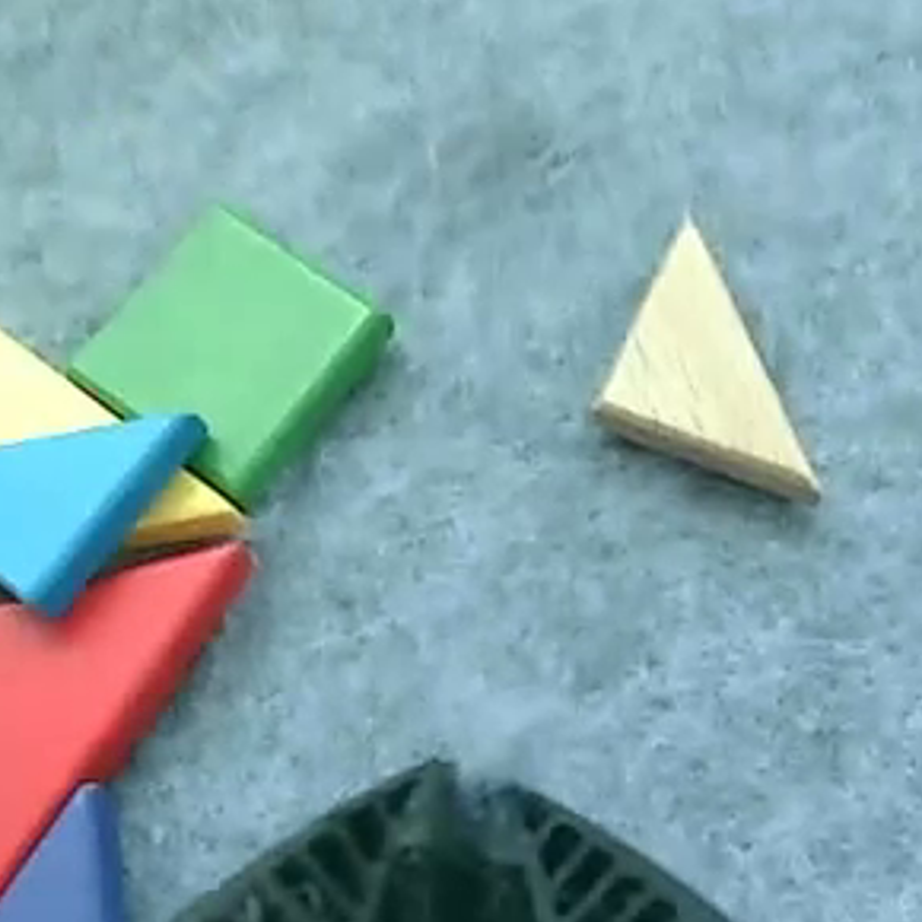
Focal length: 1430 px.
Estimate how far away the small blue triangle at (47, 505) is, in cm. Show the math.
Actual span ≈ 2.4 cm
Endpoints: (35, 441), (68, 606)
Span in the image = √((68 - 35)² + (606 - 441)²) = 168 px
Distance = focal length · actual span / span in the image = 1430 · 2.4 / 168 = 20.4 cm
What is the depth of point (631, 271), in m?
0.220
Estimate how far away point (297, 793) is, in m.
0.198
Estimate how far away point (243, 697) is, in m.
0.203
